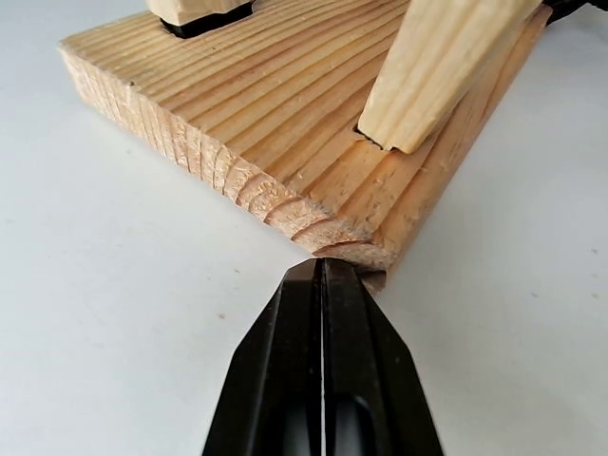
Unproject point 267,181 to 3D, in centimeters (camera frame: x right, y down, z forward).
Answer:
(-1.5, -2.0, 9.1)

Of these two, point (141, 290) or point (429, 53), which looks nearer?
point (429, 53)

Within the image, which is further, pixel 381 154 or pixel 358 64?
pixel 358 64

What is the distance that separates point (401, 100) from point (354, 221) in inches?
1.53

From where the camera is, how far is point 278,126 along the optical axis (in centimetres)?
10.2

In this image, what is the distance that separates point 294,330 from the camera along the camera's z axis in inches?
2.48

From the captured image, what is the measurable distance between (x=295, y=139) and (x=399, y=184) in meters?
0.039

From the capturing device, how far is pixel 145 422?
83mm

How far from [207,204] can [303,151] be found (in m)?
0.051

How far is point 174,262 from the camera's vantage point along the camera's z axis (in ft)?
0.353

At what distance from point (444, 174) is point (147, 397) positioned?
0.118 m

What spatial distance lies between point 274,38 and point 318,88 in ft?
0.148

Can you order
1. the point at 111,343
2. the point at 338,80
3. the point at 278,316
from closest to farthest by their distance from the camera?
the point at 278,316 < the point at 111,343 < the point at 338,80

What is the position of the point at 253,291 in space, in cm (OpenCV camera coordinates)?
(-2.2, 1.6, 10.5)

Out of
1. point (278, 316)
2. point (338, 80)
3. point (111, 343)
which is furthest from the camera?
point (338, 80)

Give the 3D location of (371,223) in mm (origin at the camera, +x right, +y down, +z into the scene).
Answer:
(17, -7, 85)

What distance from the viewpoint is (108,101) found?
124mm

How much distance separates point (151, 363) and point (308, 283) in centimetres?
5.9

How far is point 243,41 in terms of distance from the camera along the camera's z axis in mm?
133

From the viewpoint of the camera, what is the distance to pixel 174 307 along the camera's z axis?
0.326 feet

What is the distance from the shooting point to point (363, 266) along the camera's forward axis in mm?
89

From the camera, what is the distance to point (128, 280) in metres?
0.103

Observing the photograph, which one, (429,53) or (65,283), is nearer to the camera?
(429,53)
